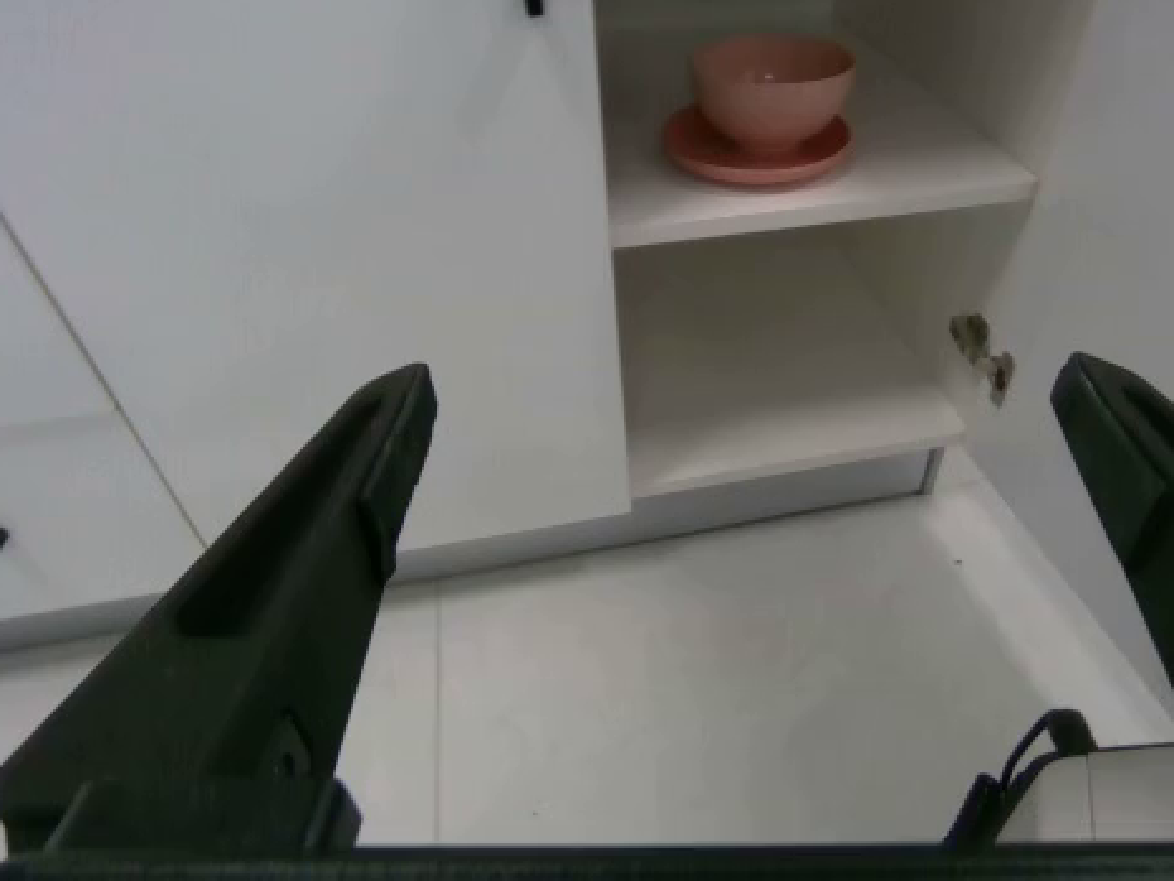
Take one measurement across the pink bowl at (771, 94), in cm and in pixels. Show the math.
True span ≈ 12.3 cm
Endpoints: (698, 94), (847, 94)
Span in the image = 847 - 698 = 149 px
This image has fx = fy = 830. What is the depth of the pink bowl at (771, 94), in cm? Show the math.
Depth = focal length * true span / span in the image = 830 * 12.3 / 149 = 68.5 cm
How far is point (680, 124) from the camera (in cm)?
72.5
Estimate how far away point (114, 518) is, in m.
0.676
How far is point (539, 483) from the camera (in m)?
0.749
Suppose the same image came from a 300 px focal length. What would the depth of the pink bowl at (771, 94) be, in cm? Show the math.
Depth = focal length * true span / span in the image = 300 * 12.3 / 149 = 24.8 cm
